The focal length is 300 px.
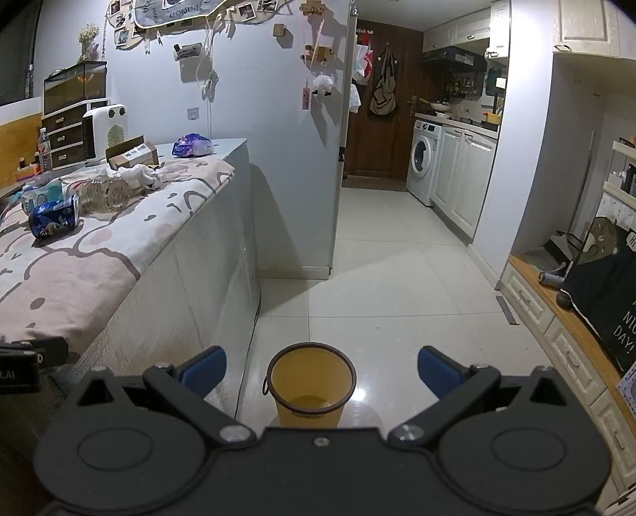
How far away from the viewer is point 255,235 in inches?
56.81

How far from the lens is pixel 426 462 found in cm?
4.5

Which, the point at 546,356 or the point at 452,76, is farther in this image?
the point at 452,76

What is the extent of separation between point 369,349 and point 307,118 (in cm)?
102.6

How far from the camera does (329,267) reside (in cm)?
160.1

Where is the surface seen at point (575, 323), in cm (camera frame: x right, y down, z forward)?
(119.0, 22.7, 101.3)

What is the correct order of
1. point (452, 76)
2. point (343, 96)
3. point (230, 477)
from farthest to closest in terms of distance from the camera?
point (452, 76) > point (343, 96) > point (230, 477)

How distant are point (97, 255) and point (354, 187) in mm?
2992

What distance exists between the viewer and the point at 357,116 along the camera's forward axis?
2949mm

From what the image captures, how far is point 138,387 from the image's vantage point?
74 millimetres

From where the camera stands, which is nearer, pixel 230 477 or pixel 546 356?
pixel 230 477

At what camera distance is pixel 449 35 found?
1907mm

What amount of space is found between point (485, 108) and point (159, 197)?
294.2 centimetres

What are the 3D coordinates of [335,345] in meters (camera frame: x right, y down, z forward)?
(0.046, 0.294, 1.224)

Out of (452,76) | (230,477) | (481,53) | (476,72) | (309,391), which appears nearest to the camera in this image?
(230,477)

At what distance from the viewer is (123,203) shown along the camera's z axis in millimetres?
427

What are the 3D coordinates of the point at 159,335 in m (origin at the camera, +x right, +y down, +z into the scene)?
(-0.248, 0.090, 0.389)

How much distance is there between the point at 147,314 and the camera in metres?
0.352

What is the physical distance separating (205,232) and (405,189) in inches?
115.94

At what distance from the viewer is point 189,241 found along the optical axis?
0.506 m

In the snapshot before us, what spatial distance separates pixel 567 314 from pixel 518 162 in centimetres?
89.4

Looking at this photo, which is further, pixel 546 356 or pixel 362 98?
pixel 362 98

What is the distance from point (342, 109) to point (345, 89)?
9.3cm
